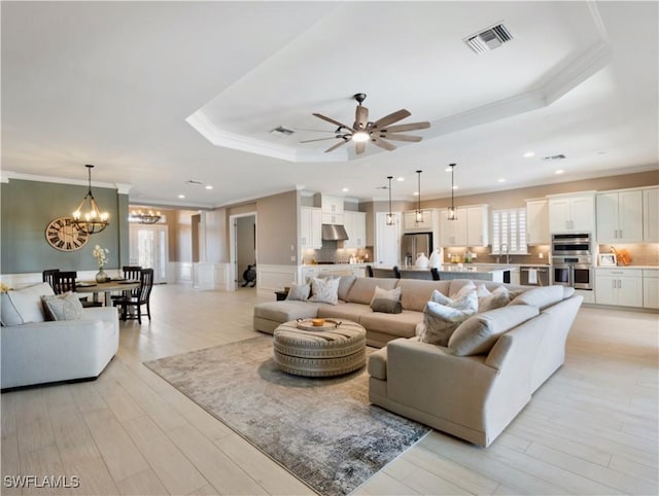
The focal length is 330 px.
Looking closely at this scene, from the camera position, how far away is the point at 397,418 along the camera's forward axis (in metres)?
2.61

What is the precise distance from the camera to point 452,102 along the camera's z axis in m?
3.95

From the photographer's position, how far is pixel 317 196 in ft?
30.0

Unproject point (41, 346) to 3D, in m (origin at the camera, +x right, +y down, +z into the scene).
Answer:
(-2.75, 0.94, 3.19)

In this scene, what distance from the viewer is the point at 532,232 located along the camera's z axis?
8.05 m

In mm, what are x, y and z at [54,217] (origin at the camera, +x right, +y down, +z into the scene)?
(-5713, -630, 6922)

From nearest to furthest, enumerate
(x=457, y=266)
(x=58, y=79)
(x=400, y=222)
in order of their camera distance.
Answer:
1. (x=58, y=79)
2. (x=457, y=266)
3. (x=400, y=222)

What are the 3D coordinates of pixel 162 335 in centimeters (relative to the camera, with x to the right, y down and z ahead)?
(-258, 136, 515)

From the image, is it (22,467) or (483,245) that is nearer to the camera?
(22,467)

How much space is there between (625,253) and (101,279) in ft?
34.4

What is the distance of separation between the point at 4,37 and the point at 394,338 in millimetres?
4451

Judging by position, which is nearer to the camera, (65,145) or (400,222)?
(65,145)

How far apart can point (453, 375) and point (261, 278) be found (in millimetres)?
7563

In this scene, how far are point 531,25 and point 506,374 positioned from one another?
8.72ft

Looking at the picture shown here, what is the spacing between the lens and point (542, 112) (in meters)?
3.89

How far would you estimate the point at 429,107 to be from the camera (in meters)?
4.09

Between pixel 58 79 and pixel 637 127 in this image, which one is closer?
pixel 58 79

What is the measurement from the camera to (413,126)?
3.33 m

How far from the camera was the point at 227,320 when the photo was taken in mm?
6242

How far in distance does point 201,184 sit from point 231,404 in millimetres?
6055

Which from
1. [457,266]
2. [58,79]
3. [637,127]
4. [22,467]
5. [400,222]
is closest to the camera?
[22,467]

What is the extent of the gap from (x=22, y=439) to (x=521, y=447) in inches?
136

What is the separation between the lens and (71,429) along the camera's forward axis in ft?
8.15
